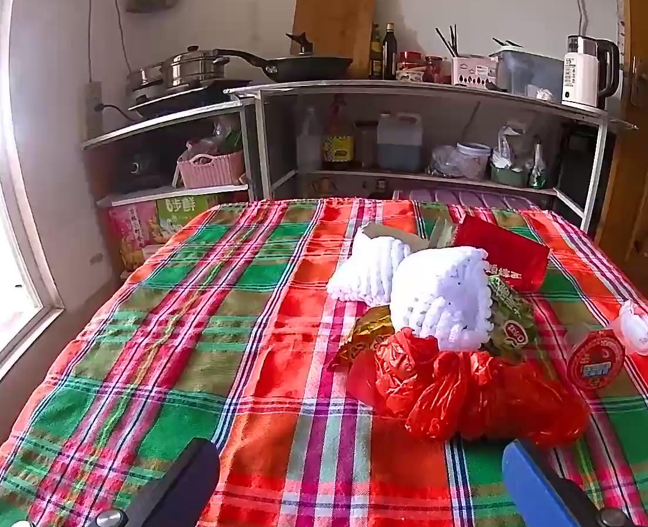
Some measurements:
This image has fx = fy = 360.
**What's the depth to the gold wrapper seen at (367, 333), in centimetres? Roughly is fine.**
22 cm.

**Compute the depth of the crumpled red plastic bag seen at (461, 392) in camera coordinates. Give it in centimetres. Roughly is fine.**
16 cm.

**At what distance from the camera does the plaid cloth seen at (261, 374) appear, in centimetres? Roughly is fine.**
23 cm.

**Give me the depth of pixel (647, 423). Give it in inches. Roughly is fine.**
6 in.

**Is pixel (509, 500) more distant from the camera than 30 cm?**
No.

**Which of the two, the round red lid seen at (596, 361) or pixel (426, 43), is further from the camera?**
Pixel (426, 43).

